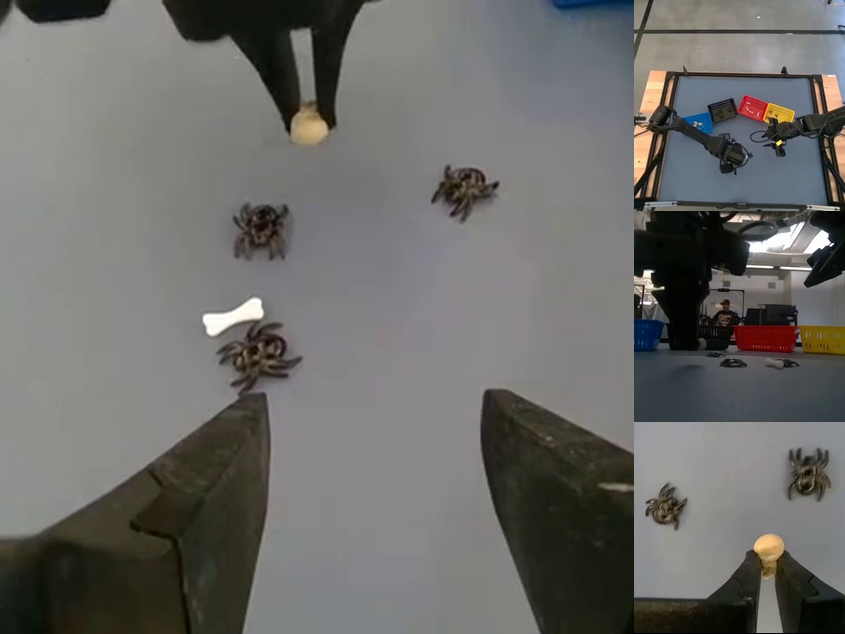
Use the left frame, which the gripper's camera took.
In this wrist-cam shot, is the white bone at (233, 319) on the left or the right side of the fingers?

left

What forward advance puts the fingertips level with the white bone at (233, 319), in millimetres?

136

